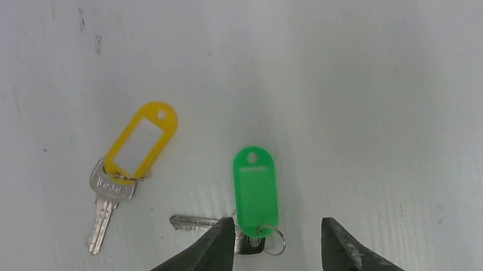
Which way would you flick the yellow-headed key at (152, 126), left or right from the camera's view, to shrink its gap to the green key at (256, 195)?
right
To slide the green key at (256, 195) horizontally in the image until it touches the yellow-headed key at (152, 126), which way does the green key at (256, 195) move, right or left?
left
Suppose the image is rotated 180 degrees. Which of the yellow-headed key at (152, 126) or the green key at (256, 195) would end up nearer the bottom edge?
the yellow-headed key
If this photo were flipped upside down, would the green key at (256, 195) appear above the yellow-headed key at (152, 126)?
yes
